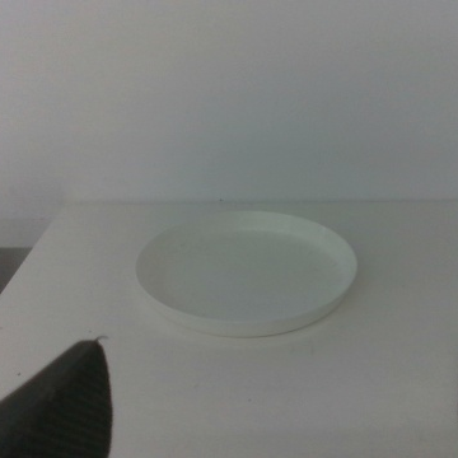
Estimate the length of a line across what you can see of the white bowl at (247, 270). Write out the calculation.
Real size ≈ 17.8 cm
Opposite edges: (136, 274), (355, 274)
Apparent size = 355 − 136 = 219 px
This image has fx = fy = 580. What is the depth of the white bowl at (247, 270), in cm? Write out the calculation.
Depth = focal length × real size / apparent size = 580 × 17.8 / 219 = 47.1 cm
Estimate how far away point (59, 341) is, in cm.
41.6
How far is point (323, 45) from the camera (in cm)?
56.2
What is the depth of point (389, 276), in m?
0.50
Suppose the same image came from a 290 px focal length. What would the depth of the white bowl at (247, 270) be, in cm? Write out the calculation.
Depth = focal length × real size / apparent size = 290 × 17.8 / 219 = 23.6 cm
